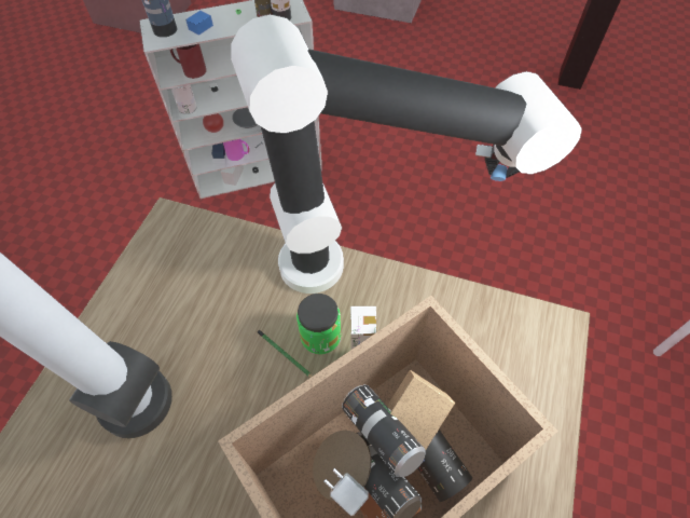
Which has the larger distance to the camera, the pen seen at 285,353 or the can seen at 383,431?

the pen

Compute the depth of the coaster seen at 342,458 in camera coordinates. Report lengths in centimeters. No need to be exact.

~77 centimetres

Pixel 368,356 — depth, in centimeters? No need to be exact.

~80 centimetres

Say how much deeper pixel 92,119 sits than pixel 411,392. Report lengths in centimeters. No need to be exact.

~174 centimetres

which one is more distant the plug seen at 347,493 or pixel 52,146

pixel 52,146

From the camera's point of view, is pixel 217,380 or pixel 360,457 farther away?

pixel 217,380

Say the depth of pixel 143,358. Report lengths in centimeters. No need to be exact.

~86 centimetres

